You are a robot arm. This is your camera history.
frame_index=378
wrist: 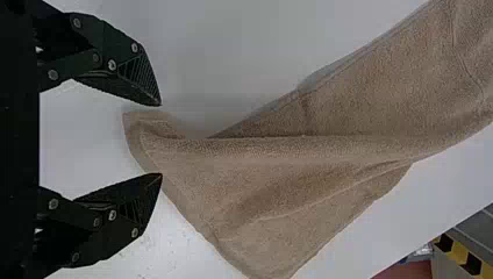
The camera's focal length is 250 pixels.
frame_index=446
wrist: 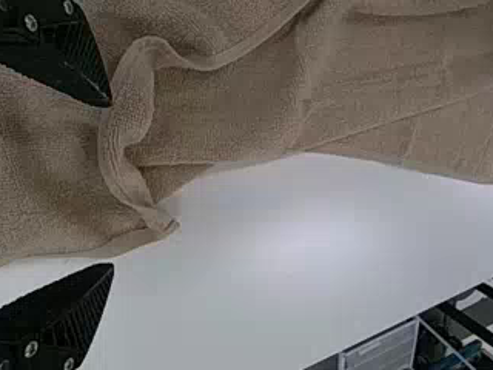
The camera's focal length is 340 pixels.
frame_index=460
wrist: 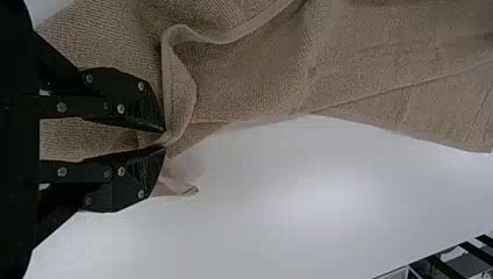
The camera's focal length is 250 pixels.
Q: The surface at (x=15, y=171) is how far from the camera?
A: About 10.2 cm.
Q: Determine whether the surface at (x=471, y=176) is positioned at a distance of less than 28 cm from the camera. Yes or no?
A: No.
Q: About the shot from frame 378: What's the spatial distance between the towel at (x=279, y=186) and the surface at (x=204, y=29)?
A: About 18.4 cm.
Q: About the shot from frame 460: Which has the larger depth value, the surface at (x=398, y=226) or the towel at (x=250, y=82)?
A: The surface at (x=398, y=226).
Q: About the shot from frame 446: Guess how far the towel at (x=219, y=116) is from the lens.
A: About 25.8 cm.
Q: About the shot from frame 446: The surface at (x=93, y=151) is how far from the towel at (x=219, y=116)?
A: About 9.7 cm.
